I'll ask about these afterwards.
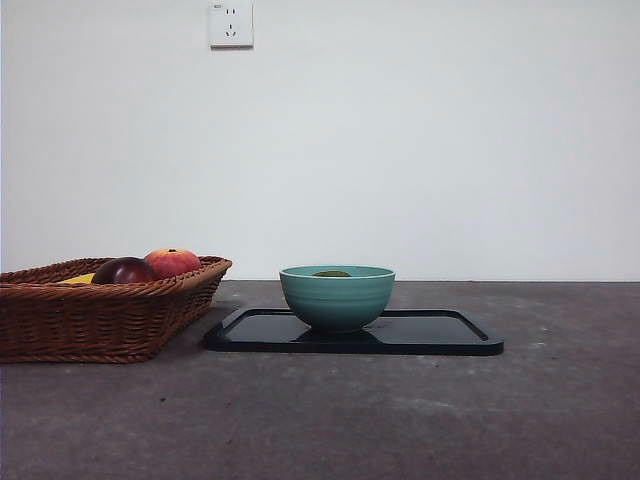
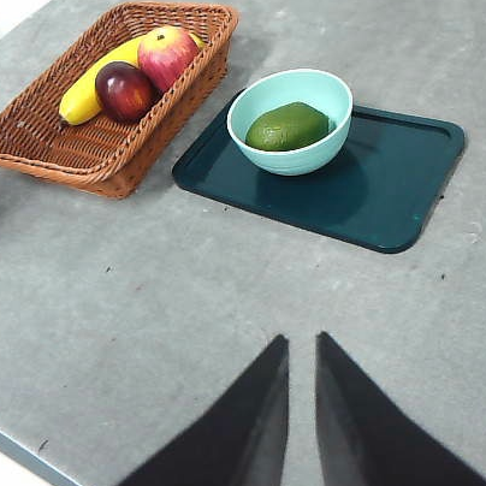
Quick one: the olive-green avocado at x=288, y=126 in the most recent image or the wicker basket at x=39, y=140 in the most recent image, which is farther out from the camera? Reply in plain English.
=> Seen from the camera, of the wicker basket at x=39, y=140 in the most recent image and the olive-green avocado at x=288, y=126 in the most recent image the further one is the wicker basket.
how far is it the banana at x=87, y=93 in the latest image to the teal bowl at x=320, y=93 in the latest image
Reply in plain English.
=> The straight-line distance between the banana at x=87, y=93 in the latest image and the teal bowl at x=320, y=93 in the latest image is 10.7 inches.
